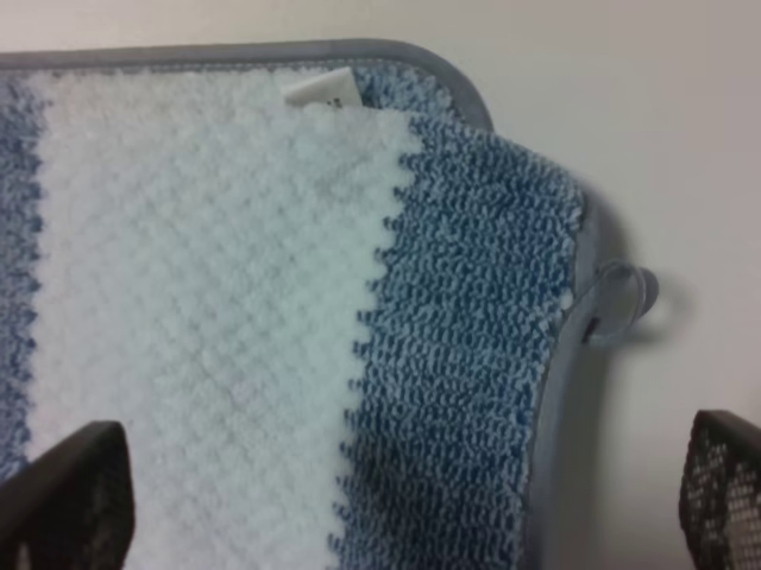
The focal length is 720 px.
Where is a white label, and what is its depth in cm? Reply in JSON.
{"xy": [320, 88], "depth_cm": 19.7}
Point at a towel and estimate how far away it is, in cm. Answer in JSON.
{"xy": [238, 309], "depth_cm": 19.0}
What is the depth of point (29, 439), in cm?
19.9
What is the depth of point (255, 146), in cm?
18.7
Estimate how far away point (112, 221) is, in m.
0.192
